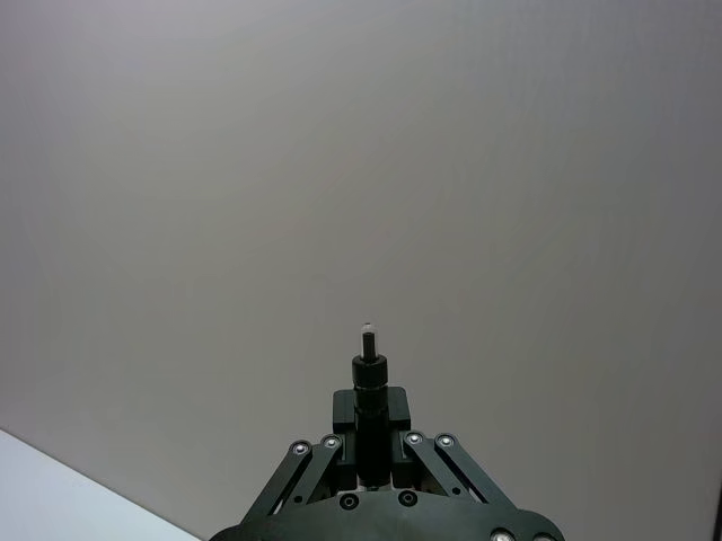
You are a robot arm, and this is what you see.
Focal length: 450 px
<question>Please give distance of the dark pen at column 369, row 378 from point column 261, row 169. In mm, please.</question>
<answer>306 mm</answer>
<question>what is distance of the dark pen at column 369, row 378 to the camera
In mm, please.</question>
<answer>132 mm</answer>
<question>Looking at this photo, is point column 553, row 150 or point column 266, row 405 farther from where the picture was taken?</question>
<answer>Point column 266, row 405</answer>
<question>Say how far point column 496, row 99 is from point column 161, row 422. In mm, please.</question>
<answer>476 mm</answer>
